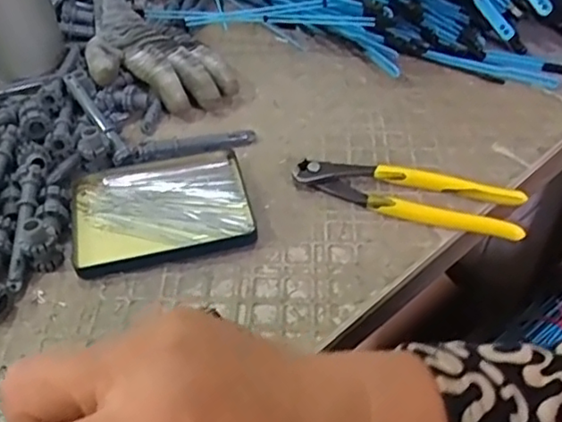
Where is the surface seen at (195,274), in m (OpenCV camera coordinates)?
(-0.059, 0.043, 0.426)

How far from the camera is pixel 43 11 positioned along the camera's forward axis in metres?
0.537

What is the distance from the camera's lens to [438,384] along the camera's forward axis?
22.8 centimetres

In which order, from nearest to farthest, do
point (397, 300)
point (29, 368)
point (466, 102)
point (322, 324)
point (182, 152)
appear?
point (29, 368) < point (322, 324) < point (397, 300) < point (182, 152) < point (466, 102)

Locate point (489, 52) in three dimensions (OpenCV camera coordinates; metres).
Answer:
(0.195, -0.148, 0.592)

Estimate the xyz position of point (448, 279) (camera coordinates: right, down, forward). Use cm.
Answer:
(24.7, 10.1, 93.4)

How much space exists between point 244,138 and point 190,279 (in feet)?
0.461

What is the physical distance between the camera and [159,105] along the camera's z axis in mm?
539

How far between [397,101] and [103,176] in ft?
0.855

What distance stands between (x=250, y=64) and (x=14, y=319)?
323 millimetres

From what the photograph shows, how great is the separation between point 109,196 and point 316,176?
0.519 ft

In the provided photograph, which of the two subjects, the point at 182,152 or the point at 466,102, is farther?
the point at 466,102

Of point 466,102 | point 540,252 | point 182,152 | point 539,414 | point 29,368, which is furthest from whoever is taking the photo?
point 540,252

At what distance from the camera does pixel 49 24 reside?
54.7 centimetres

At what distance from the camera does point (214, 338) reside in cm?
20.4

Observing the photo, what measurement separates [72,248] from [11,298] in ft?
0.173

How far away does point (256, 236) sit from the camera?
0.442 meters

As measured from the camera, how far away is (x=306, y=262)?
0.431m

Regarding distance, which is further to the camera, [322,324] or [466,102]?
[466,102]

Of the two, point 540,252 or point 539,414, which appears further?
point 540,252

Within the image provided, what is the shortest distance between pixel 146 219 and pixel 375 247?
0.166 meters

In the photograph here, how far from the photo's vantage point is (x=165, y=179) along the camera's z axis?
0.486m

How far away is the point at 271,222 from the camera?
17.99 inches
